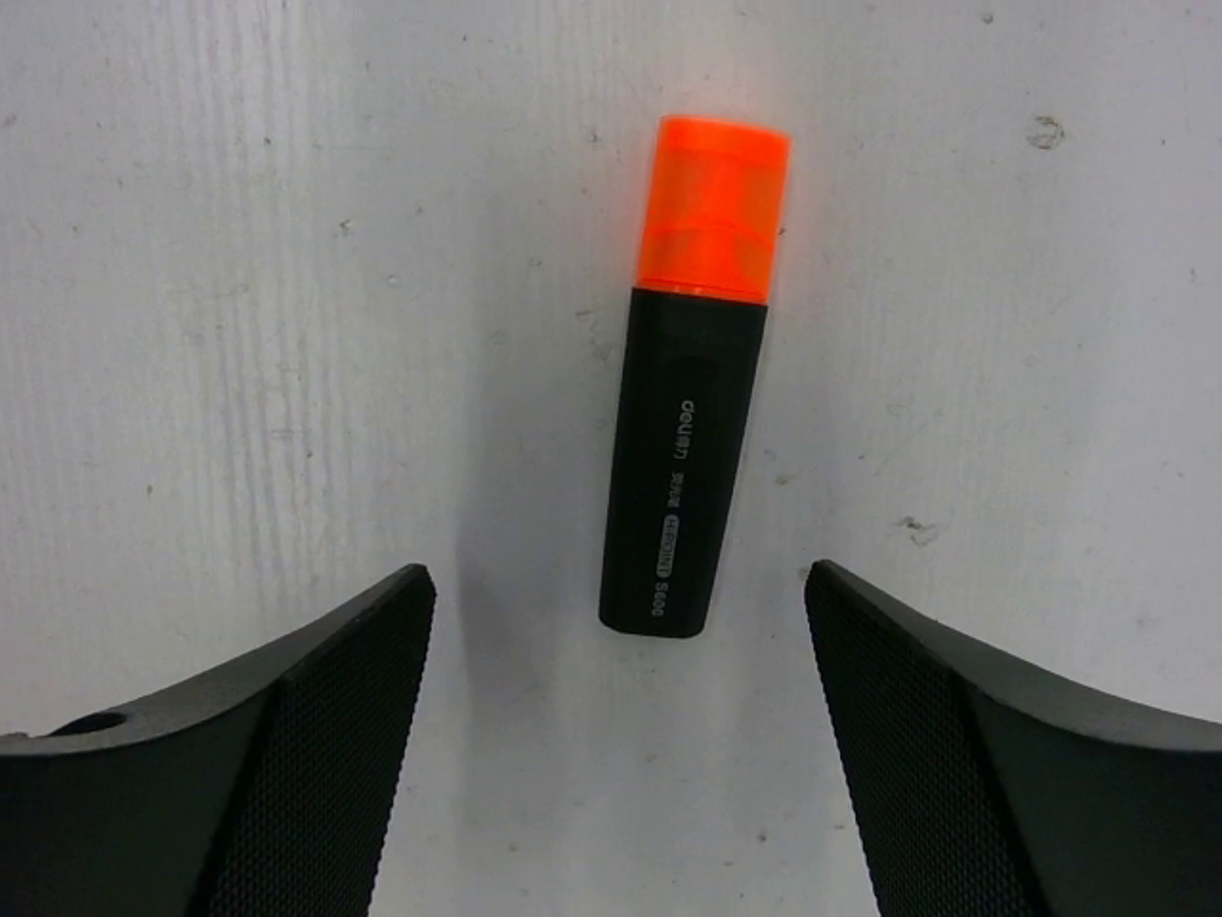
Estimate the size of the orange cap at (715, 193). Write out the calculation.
Physical size ≈ 3.2 cm
Opposite edges: (700, 295), (727, 123)
Apparent size = √((727 - 700)² + (295 - 123)²) = 174 px
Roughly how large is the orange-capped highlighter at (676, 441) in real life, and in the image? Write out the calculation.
Physical size ≈ 10.4 cm
Opposite edges: (646, 633), (727, 122)
Apparent size = √((727 - 646)² + (633 - 122)²) = 517 px
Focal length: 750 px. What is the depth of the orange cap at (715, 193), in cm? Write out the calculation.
Distance = focal length × physical size / apparent size = 750 × 3.2 / 174 = 13.8 cm
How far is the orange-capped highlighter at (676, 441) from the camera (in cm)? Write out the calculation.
Distance = focal length × physical size / apparent size = 750 × 10.4 / 517 = 15.1 cm
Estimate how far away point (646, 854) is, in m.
0.189
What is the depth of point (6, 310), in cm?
14.8
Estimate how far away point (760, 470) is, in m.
0.169
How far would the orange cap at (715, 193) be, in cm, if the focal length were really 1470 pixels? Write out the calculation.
Distance = focal length × physical size / apparent size = 1470 × 3.2 / 174 = 27.0 cm
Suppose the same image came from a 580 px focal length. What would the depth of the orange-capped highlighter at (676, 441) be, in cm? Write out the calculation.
Distance = focal length × physical size / apparent size = 580 × 10.4 / 517 = 11.7 cm
